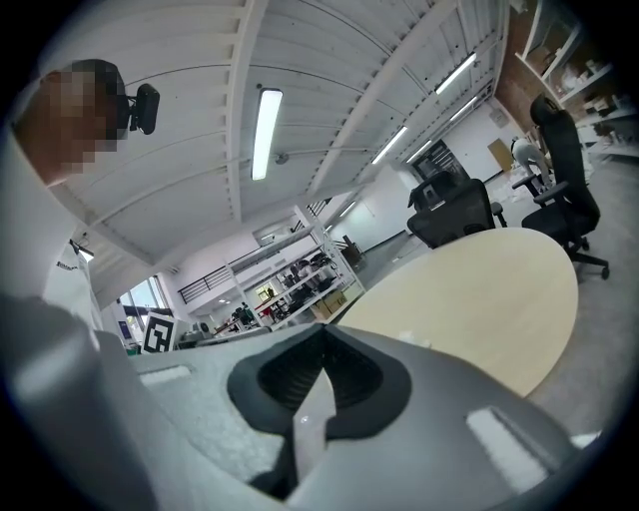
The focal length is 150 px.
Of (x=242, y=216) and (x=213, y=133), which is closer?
(x=213, y=133)

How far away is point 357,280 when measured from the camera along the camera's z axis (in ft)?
9.795

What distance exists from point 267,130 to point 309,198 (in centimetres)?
251.4

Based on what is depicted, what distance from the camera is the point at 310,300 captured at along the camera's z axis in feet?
8.510

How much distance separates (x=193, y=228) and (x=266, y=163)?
1853mm

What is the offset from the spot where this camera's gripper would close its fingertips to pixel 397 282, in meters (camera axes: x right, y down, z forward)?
(0.430, 0.128, 0.705)

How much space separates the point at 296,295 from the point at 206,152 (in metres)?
2.739

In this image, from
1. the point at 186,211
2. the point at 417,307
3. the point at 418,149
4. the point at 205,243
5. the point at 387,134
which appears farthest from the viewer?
the point at 418,149

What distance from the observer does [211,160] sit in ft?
4.700

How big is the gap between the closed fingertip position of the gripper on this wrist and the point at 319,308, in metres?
2.592

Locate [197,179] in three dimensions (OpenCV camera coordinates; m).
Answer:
(-1.653, -0.943, 1.520)

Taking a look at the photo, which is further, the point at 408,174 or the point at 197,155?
the point at 408,174

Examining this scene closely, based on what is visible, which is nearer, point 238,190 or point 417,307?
point 417,307

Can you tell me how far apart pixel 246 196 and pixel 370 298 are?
2683 millimetres

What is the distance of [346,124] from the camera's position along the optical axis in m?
2.132

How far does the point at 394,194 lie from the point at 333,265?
3338mm

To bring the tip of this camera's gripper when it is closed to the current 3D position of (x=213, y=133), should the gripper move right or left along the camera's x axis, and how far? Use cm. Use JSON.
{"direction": "left", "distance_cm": 117.9}

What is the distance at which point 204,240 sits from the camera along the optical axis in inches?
98.34

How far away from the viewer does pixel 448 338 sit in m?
0.282

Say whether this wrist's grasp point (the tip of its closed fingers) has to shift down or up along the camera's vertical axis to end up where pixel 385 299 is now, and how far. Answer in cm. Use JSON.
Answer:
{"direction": "down", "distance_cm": 19.4}

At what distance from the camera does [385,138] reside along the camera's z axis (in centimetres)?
322.5

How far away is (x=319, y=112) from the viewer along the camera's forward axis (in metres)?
1.712

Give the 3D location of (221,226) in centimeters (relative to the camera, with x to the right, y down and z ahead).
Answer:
(-206.4, -50.9, 267.6)

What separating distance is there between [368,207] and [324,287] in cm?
357.3

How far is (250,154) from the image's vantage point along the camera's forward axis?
5.745ft

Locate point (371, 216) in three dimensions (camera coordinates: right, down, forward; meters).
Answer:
(1.703, -1.264, 5.198)

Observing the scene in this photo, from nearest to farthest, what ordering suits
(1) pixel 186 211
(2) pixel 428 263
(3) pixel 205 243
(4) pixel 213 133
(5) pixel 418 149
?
(2) pixel 428 263, (4) pixel 213 133, (1) pixel 186 211, (3) pixel 205 243, (5) pixel 418 149
